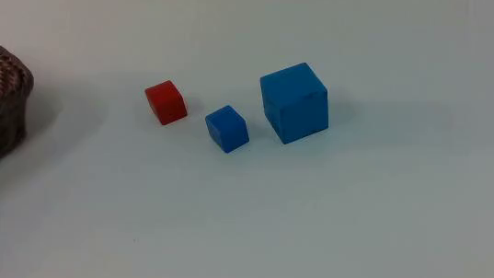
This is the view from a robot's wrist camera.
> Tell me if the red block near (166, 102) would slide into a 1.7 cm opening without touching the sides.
nope
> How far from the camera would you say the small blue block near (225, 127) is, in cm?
Somewhere near 52.7 cm.
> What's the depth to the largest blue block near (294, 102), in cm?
Somewhere near 51.3 cm.
